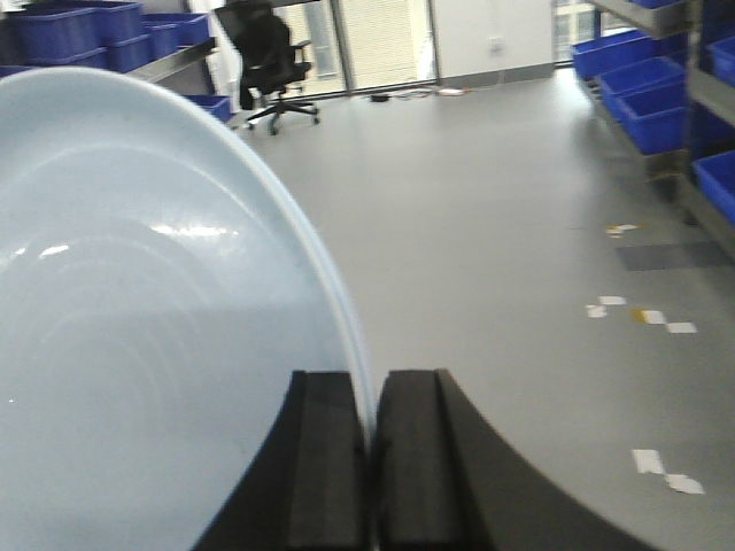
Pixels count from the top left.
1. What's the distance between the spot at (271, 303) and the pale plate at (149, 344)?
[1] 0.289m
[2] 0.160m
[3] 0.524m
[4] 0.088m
4
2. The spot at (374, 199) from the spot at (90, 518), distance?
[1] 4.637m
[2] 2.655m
2
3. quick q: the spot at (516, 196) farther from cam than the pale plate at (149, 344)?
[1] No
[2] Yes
2
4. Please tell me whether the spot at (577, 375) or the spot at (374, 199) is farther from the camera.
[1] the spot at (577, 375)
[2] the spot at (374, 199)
2
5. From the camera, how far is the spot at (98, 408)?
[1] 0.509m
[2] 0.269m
2
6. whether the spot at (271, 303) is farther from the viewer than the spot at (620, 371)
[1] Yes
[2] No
2
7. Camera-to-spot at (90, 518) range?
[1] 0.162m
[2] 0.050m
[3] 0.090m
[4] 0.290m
4
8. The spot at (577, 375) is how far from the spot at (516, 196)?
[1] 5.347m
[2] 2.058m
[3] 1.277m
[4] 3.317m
3
